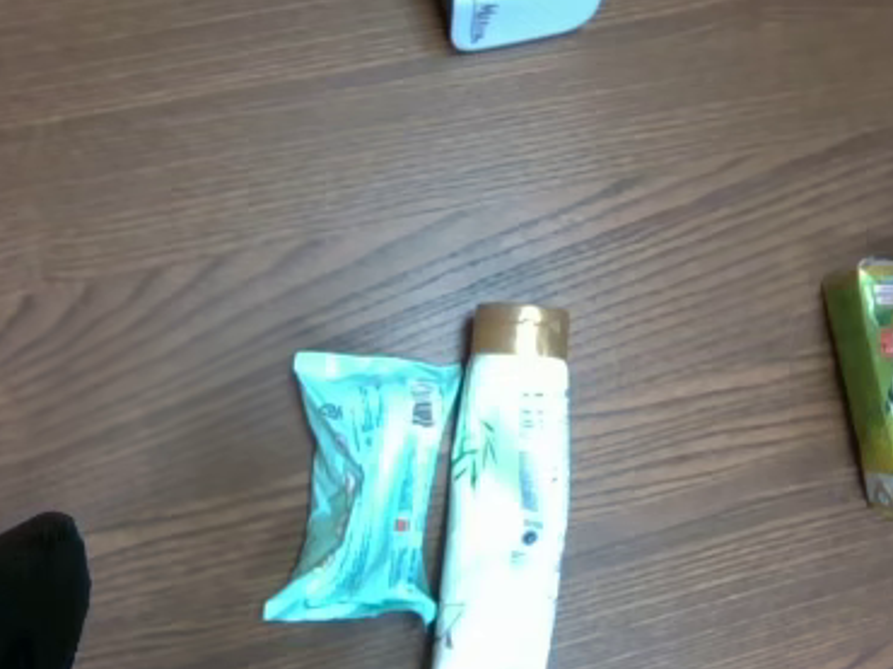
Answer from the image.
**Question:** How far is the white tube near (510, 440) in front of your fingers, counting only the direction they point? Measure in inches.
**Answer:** 9.0 in.

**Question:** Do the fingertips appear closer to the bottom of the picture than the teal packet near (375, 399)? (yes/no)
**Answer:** Yes.

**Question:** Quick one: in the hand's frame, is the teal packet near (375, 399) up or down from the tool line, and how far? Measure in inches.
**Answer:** Down by 5.7 in.

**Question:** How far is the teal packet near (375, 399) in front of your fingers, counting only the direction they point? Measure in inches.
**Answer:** 9.7 in.

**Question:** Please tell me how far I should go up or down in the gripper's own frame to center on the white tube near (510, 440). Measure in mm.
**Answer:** Down by 157 mm.

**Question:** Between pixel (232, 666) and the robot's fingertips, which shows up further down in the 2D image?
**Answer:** Pixel (232, 666).

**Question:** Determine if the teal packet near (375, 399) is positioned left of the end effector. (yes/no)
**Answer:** Yes.

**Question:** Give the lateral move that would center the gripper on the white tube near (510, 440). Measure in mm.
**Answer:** Right by 13 mm.

